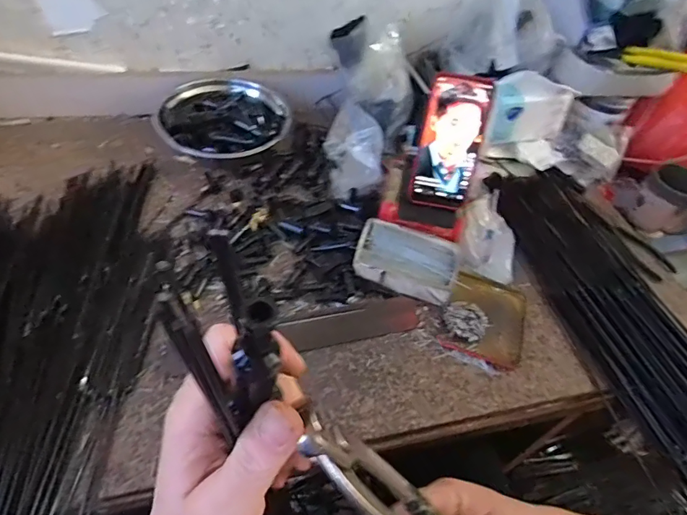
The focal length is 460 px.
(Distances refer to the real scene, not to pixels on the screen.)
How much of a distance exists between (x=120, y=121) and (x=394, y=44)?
467 millimetres

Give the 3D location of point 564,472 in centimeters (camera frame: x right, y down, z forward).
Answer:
(53.6, 52.3, 110.3)

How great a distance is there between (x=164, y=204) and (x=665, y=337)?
67.3 cm

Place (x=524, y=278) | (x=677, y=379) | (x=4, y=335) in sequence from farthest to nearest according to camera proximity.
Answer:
(x=524, y=278) > (x=677, y=379) > (x=4, y=335)

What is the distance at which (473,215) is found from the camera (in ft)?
2.21

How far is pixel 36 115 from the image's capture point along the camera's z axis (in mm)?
763

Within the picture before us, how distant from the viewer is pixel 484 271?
62.4cm

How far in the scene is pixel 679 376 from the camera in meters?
0.53

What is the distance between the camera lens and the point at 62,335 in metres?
0.49

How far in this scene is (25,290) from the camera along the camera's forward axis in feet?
1.68

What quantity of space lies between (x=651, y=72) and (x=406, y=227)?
551 millimetres

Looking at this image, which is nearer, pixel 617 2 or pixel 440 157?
pixel 440 157

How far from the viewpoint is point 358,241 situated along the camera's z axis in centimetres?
60.0

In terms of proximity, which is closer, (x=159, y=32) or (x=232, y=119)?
(x=232, y=119)

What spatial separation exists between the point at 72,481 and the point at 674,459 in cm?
60.6

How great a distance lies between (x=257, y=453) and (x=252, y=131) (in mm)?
586

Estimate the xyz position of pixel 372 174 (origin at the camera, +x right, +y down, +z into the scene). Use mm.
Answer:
(45, -132, 725)

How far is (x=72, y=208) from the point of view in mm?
607

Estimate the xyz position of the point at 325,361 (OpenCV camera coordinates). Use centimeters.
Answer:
(-2.0, 12.0, 52.2)

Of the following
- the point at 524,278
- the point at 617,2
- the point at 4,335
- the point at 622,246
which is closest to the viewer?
the point at 4,335

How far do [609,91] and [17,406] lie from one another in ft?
3.25

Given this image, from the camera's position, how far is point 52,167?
66.6cm

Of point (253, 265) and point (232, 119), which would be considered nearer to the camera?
point (253, 265)
